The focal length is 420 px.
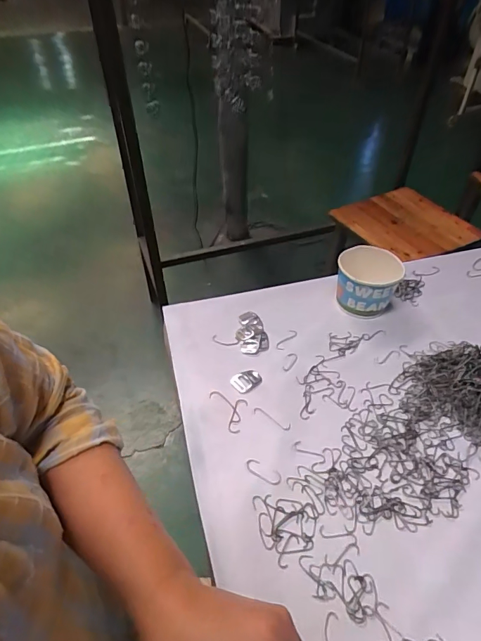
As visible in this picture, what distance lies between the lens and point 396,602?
1.242 feet

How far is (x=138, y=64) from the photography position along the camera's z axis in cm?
109.9

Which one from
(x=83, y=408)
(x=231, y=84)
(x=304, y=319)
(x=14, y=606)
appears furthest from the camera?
(x=231, y=84)

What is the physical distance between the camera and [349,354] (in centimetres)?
59.3

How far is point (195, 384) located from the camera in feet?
1.820

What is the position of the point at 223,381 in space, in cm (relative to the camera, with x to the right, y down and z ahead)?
(-2.3, 8.2, 55.5)

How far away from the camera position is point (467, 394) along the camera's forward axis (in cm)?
50.8

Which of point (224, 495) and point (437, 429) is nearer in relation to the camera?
point (224, 495)

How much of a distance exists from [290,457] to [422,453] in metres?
0.154

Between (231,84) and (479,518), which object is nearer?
(479,518)

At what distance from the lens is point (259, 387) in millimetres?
545

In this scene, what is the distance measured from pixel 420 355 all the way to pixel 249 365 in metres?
0.235

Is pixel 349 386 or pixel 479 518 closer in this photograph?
pixel 479 518

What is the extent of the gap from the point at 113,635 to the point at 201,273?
159.9 cm

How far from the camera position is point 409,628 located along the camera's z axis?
1.195ft

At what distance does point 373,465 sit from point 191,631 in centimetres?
29.8

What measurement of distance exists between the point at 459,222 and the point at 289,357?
79.0 cm

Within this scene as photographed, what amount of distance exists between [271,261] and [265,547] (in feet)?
4.847

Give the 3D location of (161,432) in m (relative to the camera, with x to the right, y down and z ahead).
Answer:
(-0.269, 0.381, 1.413)

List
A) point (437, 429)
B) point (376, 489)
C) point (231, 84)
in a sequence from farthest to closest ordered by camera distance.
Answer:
point (231, 84), point (437, 429), point (376, 489)

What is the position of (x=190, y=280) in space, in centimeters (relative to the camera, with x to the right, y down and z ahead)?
(-22.9, -18.1, 189.8)

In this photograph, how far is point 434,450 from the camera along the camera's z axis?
0.482 metres

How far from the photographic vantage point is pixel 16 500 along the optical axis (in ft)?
0.743
